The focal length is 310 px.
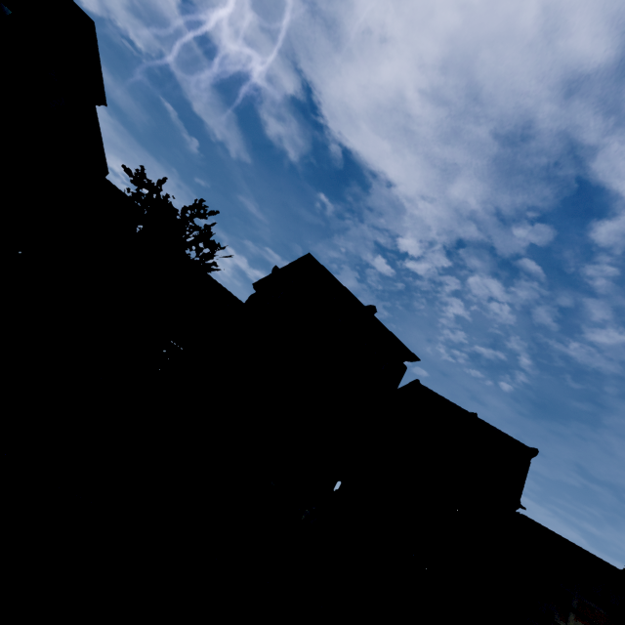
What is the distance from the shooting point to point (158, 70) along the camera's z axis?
73.5 metres

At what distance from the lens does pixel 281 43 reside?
78562 millimetres

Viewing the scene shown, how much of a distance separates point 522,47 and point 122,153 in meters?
103

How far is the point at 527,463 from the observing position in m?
24.2

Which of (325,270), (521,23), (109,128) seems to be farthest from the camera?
(521,23)

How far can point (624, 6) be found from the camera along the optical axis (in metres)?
72.6

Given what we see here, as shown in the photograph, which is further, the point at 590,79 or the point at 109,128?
the point at 590,79

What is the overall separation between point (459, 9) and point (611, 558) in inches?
5507

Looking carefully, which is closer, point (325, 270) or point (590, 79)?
point (325, 270)

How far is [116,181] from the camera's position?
75.6 metres

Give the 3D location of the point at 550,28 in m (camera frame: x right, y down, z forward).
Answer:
(58.64, -69.96, 77.06)

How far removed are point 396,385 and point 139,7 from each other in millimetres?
96256

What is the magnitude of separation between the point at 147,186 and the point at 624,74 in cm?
11921

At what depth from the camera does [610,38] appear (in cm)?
7531

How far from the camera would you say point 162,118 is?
7675 centimetres

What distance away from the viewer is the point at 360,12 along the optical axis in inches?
3071

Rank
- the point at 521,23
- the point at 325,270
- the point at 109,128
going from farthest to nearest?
the point at 521,23, the point at 109,128, the point at 325,270

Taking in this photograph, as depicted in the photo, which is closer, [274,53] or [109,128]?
[109,128]

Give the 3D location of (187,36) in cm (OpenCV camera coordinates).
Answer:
(-2916, -6461, 7319)

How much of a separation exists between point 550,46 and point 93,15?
351ft

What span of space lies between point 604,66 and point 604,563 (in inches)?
4310

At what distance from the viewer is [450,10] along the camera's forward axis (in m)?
78.0

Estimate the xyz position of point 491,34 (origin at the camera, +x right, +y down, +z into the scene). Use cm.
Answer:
(4555, -7062, 7944)
